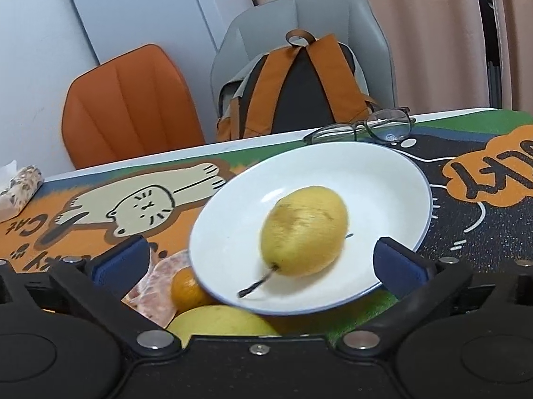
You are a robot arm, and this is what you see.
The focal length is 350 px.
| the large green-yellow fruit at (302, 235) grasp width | 2.5 inches |
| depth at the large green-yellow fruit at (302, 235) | 9.3 inches |
